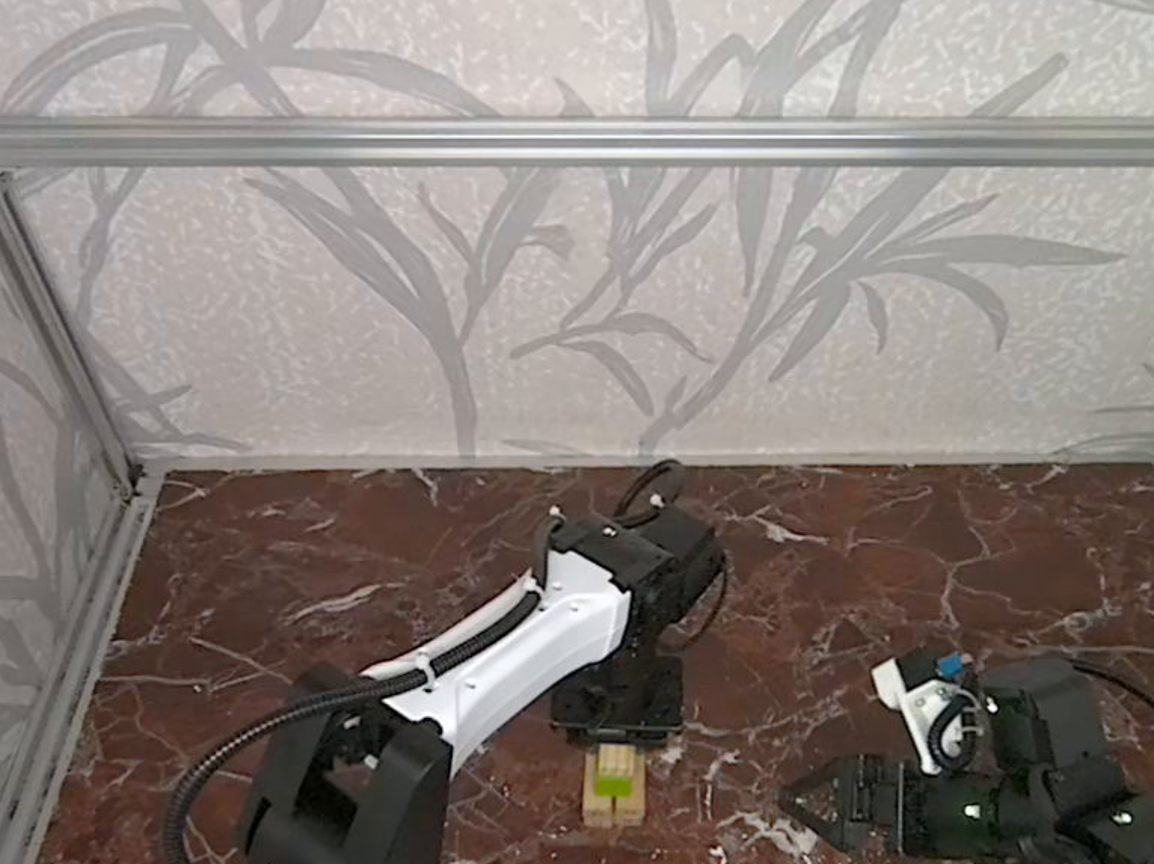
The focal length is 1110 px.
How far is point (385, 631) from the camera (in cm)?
109.9
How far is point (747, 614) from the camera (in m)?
1.112
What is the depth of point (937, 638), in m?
1.096
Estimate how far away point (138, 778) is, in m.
0.992
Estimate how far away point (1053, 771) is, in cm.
66.3
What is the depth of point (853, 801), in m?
0.742
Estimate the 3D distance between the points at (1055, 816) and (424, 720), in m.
0.381
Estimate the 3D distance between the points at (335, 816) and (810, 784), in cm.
35.6
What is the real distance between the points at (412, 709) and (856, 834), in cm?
33.7
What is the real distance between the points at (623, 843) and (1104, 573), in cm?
58.3
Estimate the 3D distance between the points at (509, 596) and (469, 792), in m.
0.382
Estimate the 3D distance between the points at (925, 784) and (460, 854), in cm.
40.4
